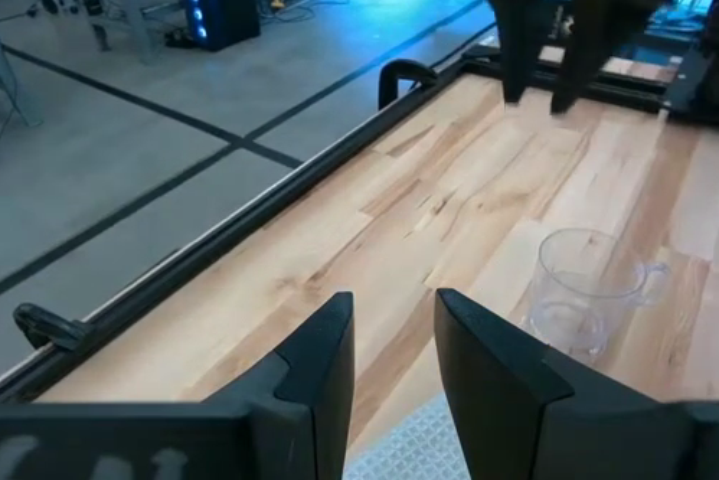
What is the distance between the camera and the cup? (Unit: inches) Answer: Looks like 17.1 inches.
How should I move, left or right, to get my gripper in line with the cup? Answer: The answer is right.
